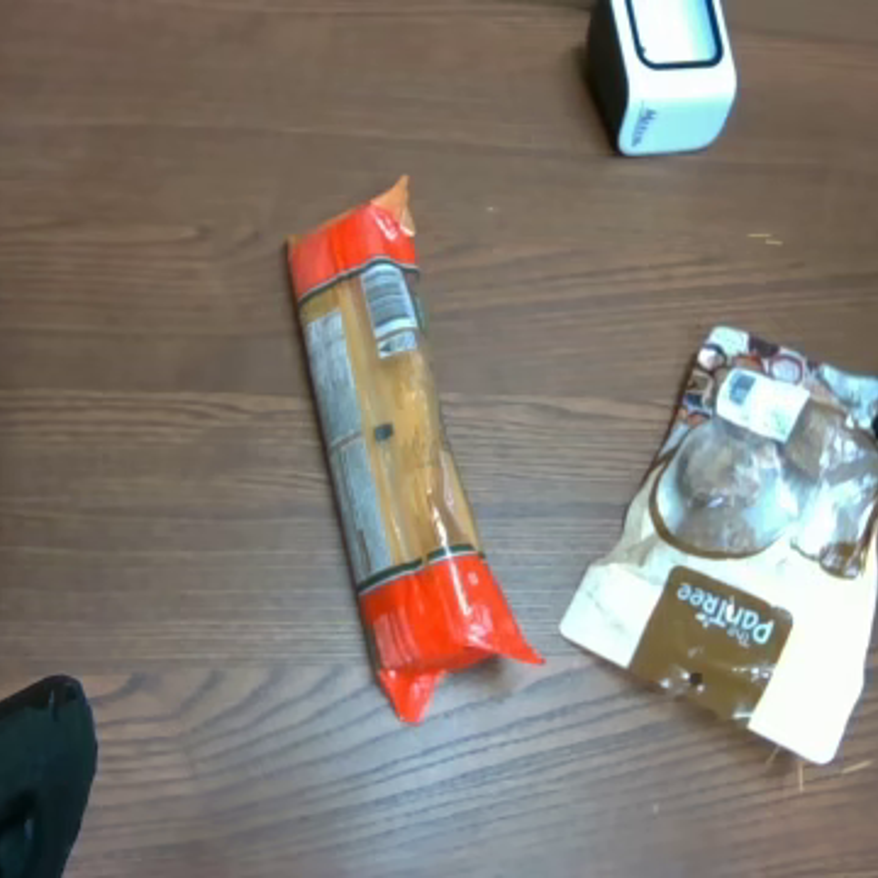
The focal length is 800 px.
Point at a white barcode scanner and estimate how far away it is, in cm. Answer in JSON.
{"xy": [657, 47], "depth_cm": 56.6}
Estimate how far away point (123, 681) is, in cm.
39.9
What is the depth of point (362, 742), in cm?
40.8
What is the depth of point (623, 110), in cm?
57.7
